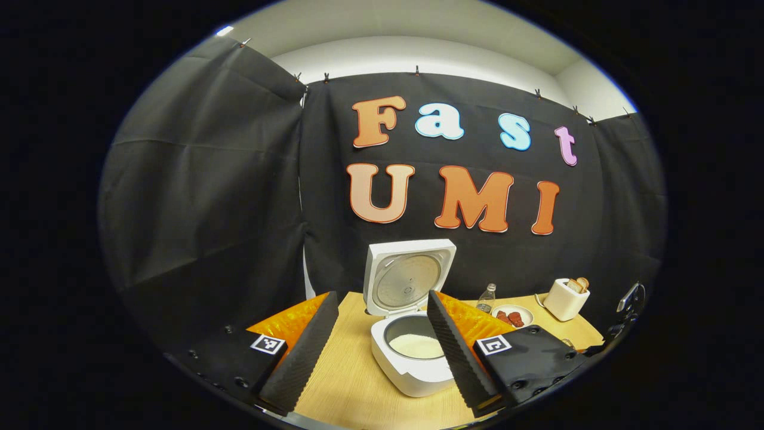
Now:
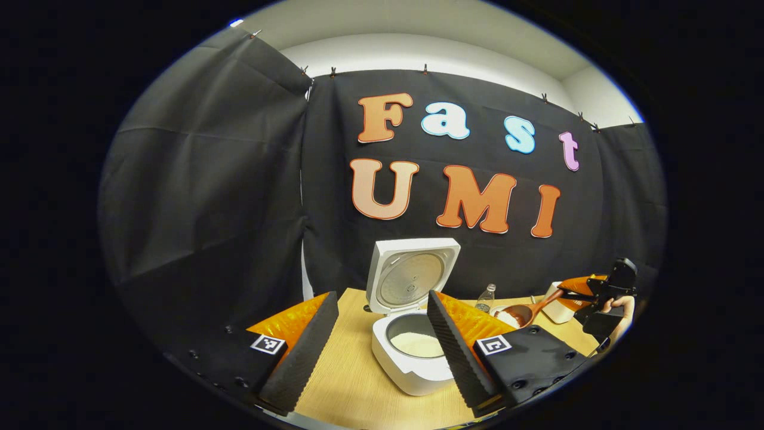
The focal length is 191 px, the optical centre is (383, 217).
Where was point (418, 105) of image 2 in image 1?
[411, 107]
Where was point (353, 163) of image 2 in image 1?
[350, 168]
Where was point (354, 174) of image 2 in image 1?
[351, 179]
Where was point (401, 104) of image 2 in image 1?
[394, 107]
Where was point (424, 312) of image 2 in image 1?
[423, 313]
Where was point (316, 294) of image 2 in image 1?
[317, 295]
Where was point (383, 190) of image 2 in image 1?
[380, 193]
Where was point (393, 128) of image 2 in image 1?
[388, 131]
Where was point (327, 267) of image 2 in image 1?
[329, 272]
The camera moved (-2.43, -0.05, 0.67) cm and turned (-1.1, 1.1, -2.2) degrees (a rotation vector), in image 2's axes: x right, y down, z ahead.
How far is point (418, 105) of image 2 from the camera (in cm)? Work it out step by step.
In image 1: (411, 107)
Lens distortion: too large to triangulate
Estimated depth ≈ 79.0 cm
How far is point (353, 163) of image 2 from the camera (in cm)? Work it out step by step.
In image 1: (350, 168)
Lens distortion: too large to triangulate
Estimated depth ≈ 89.3 cm
